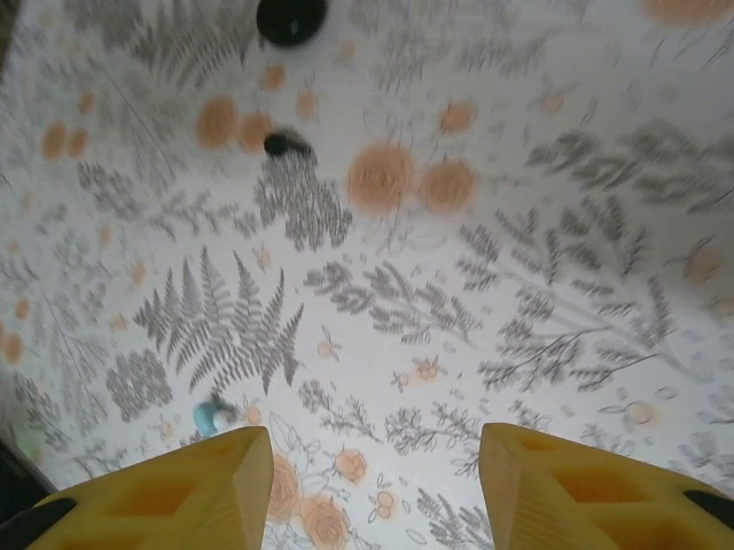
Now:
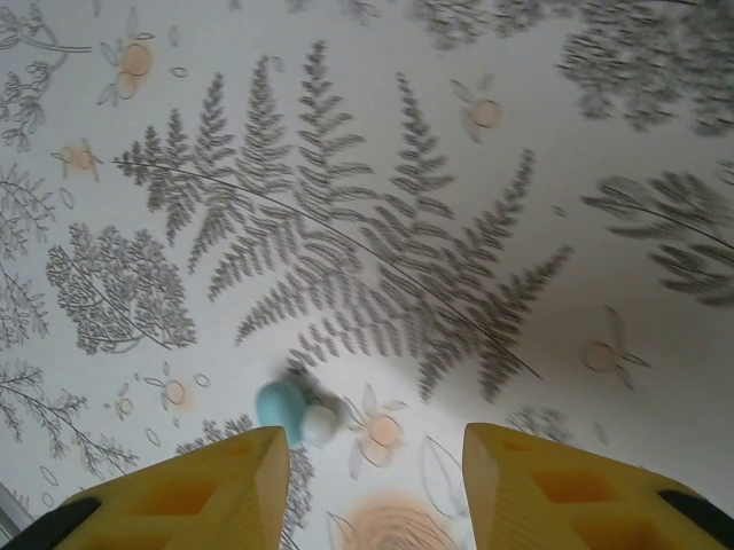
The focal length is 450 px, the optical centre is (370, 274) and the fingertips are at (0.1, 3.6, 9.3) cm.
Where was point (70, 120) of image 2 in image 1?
[114, 306]
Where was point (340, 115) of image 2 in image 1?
[215, 274]
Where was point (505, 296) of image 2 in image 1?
[285, 333]
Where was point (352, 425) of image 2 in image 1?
[240, 417]
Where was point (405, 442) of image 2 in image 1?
[262, 419]
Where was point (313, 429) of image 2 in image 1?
[218, 420]
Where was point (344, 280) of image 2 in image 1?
[227, 346]
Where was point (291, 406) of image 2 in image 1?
[208, 413]
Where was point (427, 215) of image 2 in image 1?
[252, 307]
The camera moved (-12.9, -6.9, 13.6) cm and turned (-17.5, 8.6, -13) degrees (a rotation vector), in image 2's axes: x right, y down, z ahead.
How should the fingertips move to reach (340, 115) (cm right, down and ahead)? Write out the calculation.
Match in image 1: (215, 274)
Lens distortion: small
With the camera's turn undone = (215, 274) rotated by (17.5, -8.6, 13) degrees = (143, 79)
Disparity in x = 143 - 340 = -197 px
Pixels from centre = 143 - 370 = -227 px
Depth = (focal length · move right - pixels from centre · move ahead) / disparity = (450 · (-12.9) - (-227) · 13.6) / (-197) = (-5805 - (-3087.2)) / (-197) = -2717.8 / (-197) = 13.8 cm
Right of the camera = (x - centre x) · depth / focal length = (340 - 370) · 13.8 / 450 = -0.9 cm
Down from the camera = (y - centre y) · depth / focal length = (115 - 274) · 13.8 / 450 = -4.9 cm
Offset = (right, down, depth) - fingertips = (-0.9, -4.9, 13.8) - (0.1, 3.6, 9.3) = (-1.0, -8.5, 4.5) cm
Between the fingers? no
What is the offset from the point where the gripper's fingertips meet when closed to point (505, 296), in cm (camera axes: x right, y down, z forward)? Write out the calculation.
Match in image 1: (285, 333)
Lens distortion: small
With the camera's turn undone = (285, 333) rotated by (17.5, -8.6, 13) degrees = (215, 165)
Disparity in x = 215 - 505 = -290 px
Pixels from centre = 215 - 370 = -155 px
Depth = (focal length · move right - pixels from centre · move ahead) / disparity = (450 · (-12.9) - (-155) · 13.6) / (-290) = (-5805 - (-2108)) / (-290) = -3697 / (-290) = 12.7 cm
Right of the camera = (x - centre x) · depth / focal length = (505 - 370) · 12.7 / 450 = 3.8 cm
Down from the camera = (y - centre y) · depth / focal length = (296 - 274) · 12.7 / 450 = 0.6 cm
Offset = (right, down, depth) - fingertips = (3.8, 0.6, 12.7) - (0.1, 3.6, 9.3) = (3.7, -3.0, 3.4) cm
Between the fingers? no
